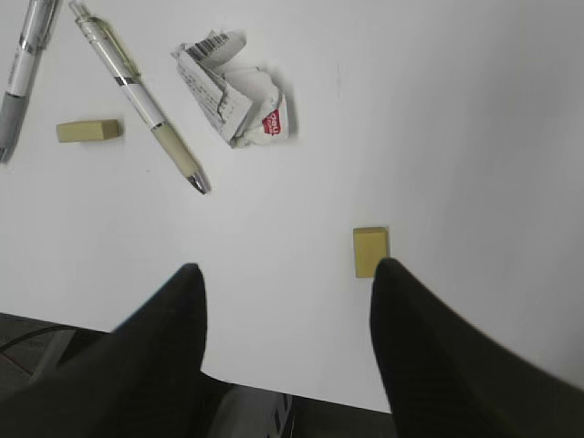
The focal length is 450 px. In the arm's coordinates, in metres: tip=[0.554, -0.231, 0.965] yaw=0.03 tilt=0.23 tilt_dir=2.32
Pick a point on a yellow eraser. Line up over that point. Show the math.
Yellow eraser: at (370, 241)
Going straight down, the gripper lands at: (325, 170)
Offset right in the picture ~ 0.031 m
Offset up in the picture ~ -0.045 m
Picture right, in the arm's axes = (cos(yaw), sin(yaw)) = (cos(0.03), sin(0.03)) = (1.000, 0.030)
Picture up, in the arm's axes = (-sin(yaw), cos(yaw)) = (-0.030, 1.000)
Move = offset right * picture right + offset up * picture up = 0.031 * (1.000, 0.030) + (-0.045) * (-0.030, 1.000) = (0.032, -0.044) m
Goal = tip + move = (0.554, -0.231) + (0.032, -0.044) = (0.586, -0.275) m
Distance to move = sqrt(0.032**2 + (-0.044)**2) = 0.054 m
Lined up before moving (within 0.02 m)? 0.054 >= 0.02, so no
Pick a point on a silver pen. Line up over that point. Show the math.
Silver pen: at (13, 123)
Going straight down, the gripper lands at: (325, 170)
Offset right in the picture ~ -0.215 m
Offset up in the picture ~ 0.028 m
Picture right, in the arm's axes = (cos(yaw), sin(yaw)) = (cos(0.03), sin(0.03)) = (1.000, 0.030)
Picture up, in the arm's axes = (-sin(yaw), cos(yaw)) = (-0.030, 1.000)
Move = offset right * picture right + offset up * picture up = -0.215 * (1.000, 0.030) + 0.028 * (-0.030, 1.000) = (-0.216, 0.022) m
Goal = tip + move = (0.554, -0.231) + (-0.216, 0.022) = (0.338, -0.209) m
Distance to move = sqrt((-0.216)**2 + 0.022**2) = 0.217 m
Lined up before moving (within 0.02 m)? 0.217 >= 0.02, so no
